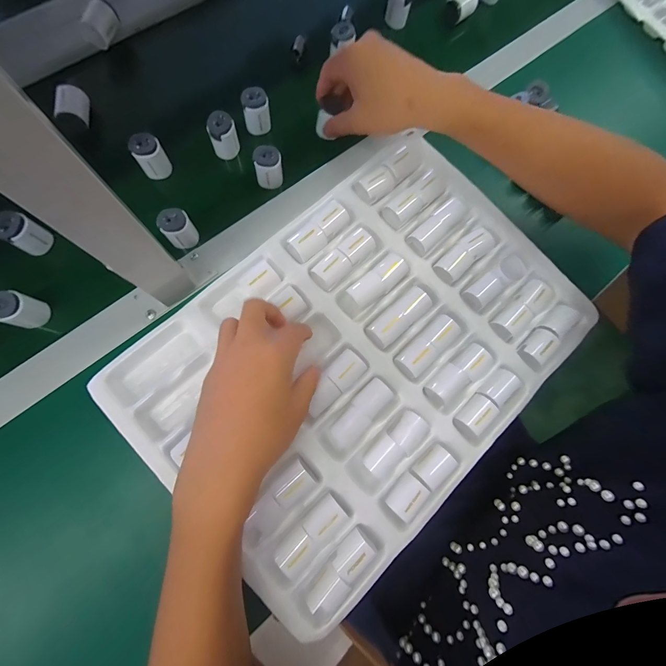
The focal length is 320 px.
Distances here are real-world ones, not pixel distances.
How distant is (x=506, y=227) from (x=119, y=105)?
500 millimetres

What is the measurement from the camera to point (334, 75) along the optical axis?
0.334 meters

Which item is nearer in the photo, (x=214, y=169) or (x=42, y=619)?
(x=214, y=169)

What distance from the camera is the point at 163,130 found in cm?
39.4

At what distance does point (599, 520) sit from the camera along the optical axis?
0.237 m

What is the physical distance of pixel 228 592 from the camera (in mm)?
218

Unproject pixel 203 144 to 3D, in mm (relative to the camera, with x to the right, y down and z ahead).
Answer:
(-167, -243, 409)

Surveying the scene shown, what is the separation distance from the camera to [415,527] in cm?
29.8

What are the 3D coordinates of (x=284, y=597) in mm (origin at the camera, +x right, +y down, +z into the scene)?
(-43, 232, 279)

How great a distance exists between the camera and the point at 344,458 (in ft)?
1.004

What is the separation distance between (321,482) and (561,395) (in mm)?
1132

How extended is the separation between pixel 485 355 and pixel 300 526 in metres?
0.244

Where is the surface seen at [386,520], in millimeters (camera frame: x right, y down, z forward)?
(50, 176, 299)

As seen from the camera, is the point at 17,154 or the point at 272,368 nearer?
the point at 17,154

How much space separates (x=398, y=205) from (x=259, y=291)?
0.592 ft

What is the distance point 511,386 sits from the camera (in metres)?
0.325

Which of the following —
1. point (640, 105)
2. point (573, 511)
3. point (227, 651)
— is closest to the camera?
point (227, 651)

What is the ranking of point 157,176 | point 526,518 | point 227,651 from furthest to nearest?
point 157,176 > point 526,518 > point 227,651

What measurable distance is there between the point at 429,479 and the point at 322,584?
0.130 meters

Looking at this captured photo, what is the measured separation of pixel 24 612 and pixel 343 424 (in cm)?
82.7

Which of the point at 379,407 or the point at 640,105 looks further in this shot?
the point at 640,105

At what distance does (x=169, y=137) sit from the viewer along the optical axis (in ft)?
1.299

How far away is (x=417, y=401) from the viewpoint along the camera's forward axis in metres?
0.324
